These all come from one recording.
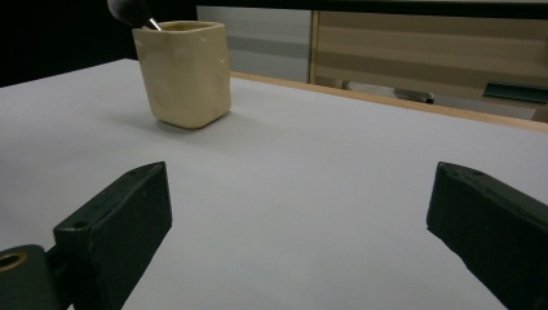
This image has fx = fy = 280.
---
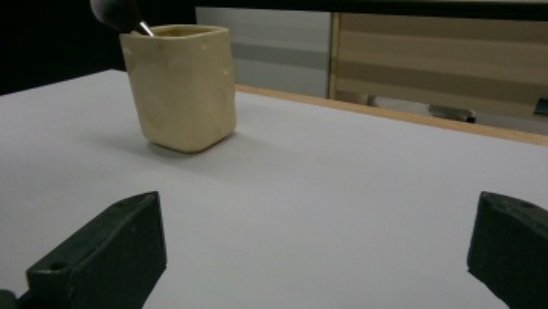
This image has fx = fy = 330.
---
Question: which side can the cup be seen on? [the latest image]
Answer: left

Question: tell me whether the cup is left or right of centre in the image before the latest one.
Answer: left

